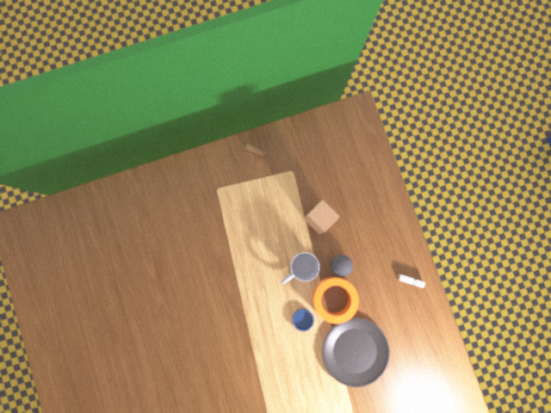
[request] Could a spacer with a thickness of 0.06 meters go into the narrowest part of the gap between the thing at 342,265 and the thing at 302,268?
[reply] No.
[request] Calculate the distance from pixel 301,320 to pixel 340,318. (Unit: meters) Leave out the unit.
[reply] 0.11
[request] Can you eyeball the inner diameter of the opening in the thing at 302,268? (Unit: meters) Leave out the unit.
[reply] 0.07
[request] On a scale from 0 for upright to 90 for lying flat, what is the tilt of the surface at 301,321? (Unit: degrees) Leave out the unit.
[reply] 90
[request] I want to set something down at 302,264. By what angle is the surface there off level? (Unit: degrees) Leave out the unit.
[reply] 0
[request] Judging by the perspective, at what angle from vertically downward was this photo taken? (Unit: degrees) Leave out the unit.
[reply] 6
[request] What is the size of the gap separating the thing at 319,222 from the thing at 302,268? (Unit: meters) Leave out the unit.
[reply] 0.06
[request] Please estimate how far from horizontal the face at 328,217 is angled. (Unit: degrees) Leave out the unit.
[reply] 0
